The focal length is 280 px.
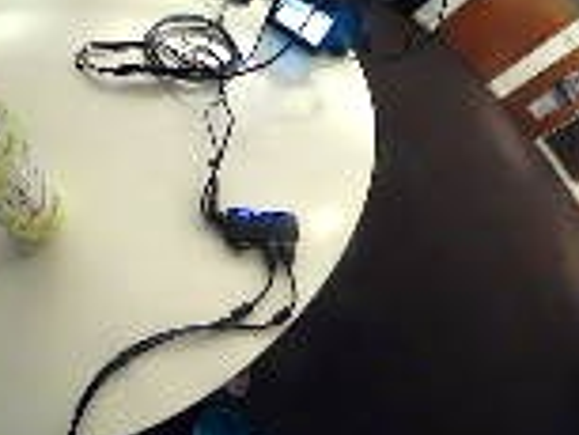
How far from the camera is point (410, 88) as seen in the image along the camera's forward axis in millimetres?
2708

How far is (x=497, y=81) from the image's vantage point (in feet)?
12.37

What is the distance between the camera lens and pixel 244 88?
1.555 ft

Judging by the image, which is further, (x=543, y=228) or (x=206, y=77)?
(x=543, y=228)

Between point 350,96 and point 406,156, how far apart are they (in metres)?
1.84

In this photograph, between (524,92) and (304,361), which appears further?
(524,92)

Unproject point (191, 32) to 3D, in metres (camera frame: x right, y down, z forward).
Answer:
(-0.190, -0.350, 0.475)

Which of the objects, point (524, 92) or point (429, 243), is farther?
point (524, 92)

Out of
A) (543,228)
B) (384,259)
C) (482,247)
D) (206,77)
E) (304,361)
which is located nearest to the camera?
(206,77)

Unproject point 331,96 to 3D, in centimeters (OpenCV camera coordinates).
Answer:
(8.1, -25.0, 56.2)

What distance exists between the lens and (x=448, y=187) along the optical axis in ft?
7.53

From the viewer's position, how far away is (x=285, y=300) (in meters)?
0.36

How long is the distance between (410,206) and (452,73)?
8.545 feet

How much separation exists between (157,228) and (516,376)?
9.213 feet

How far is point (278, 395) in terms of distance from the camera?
1.18 meters

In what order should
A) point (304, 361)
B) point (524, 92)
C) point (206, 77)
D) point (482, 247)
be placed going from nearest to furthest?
point (206, 77) < point (304, 361) < point (482, 247) < point (524, 92)

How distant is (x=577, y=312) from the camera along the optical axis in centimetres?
256.9

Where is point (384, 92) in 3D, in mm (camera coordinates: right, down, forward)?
(850, -1177, 2458)

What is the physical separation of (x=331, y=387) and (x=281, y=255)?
1229 mm

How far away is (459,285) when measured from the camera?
186.2 cm

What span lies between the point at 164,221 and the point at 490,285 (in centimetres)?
254.9

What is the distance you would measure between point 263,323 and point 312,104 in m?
0.40

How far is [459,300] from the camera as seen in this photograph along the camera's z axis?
1.80 meters
